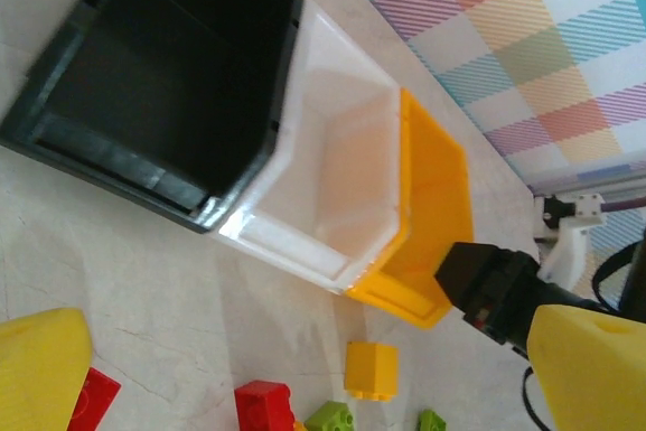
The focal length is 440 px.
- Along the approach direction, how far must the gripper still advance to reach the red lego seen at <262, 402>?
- around 11.2 centimeters
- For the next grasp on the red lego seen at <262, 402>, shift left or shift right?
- left
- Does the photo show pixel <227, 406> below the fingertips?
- yes
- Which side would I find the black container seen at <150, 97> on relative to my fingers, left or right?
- left
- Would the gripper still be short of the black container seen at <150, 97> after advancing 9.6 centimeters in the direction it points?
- yes
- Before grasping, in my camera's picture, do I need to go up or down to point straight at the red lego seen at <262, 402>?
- down
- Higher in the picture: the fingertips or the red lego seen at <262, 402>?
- the fingertips
